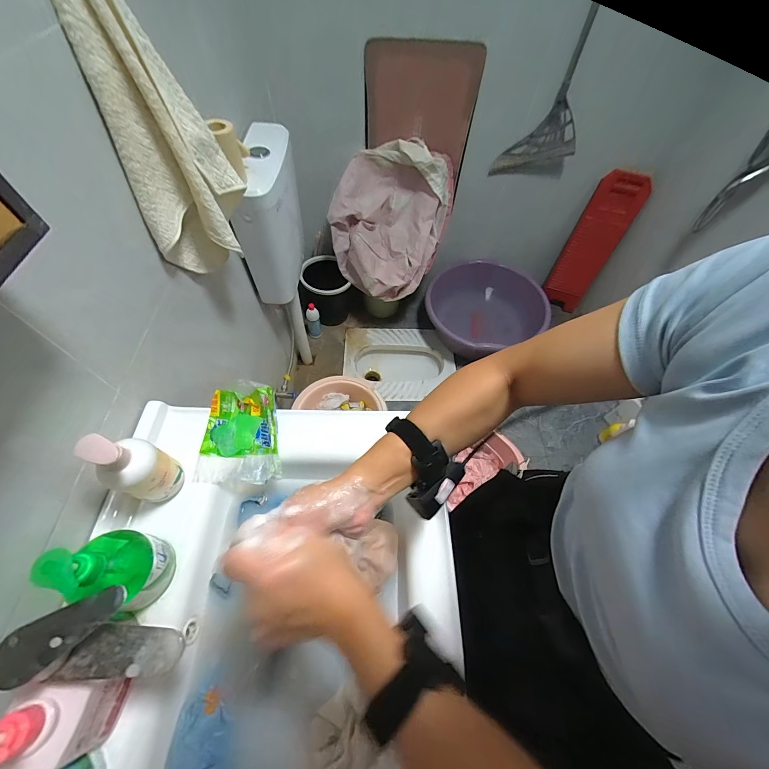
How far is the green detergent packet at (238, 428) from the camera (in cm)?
50.6
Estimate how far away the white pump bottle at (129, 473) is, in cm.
41.0
